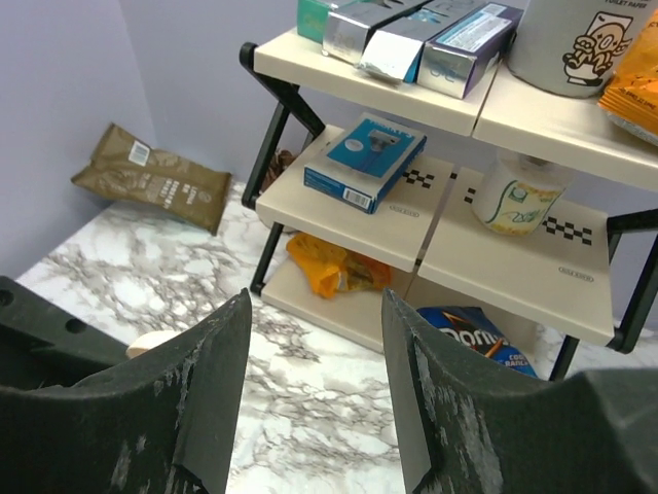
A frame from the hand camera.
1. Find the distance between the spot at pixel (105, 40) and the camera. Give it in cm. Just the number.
75.2
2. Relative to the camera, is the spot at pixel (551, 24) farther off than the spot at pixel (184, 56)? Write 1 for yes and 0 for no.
0
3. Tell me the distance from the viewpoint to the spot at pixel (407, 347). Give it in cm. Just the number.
9.7
